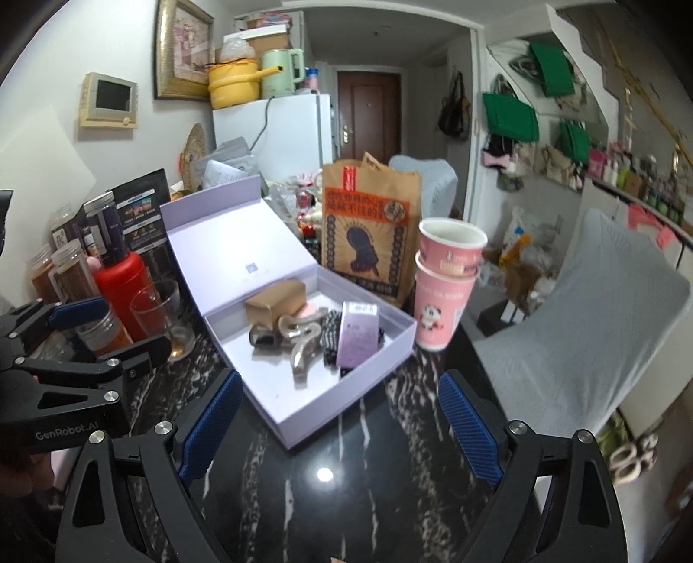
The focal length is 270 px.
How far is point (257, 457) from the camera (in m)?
0.248
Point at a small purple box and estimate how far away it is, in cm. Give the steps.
Pixel: (357, 344)
Endpoints: (339, 333), (378, 337)
Apparent size = sqrt((378 - 339)^2 + (337 - 333)^2) = 39 px
Real size: about 5.0 cm
Depth = focal length * real size / apparent size = 270 * 5.0 / 39 = 34.6 cm
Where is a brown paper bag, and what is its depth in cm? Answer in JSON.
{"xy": [371, 204], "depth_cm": 37.6}
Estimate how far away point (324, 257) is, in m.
0.461
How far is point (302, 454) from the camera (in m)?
0.255
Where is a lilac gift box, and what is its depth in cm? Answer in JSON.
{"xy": [232, 247], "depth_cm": 44.6}
